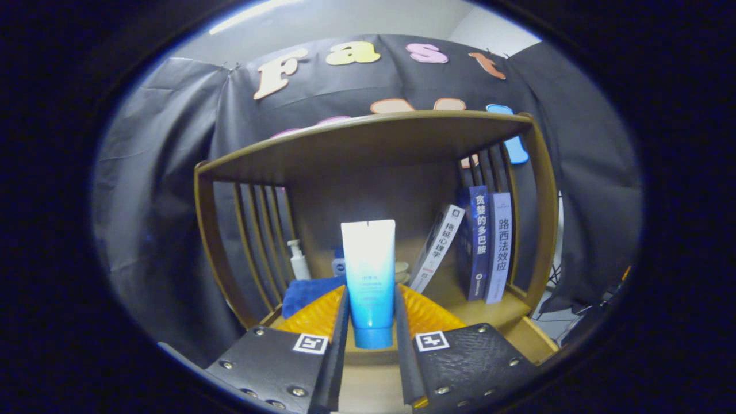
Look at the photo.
is the point at <527, 261> further away than 0.33 m from cam
yes
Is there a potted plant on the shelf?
No, there isn't one.
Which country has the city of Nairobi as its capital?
Nairobi is the capital of Kenya.
Need depth of the small white pump bottle at pixel <298, 260> from the camera. In meters, please. Just the number.
0.472
In this picture, how far from the camera is the point at pixel <402, 270>, in meters? Just the number.
0.451
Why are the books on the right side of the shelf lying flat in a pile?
They aren't lying flat; they are standing up, with one leaning over.
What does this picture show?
A gripper holds a white-and-blue tube in front of a wooden shelf with books, a pump bottle and a blue cloth, with colorful letters on a dark curtain behind it.
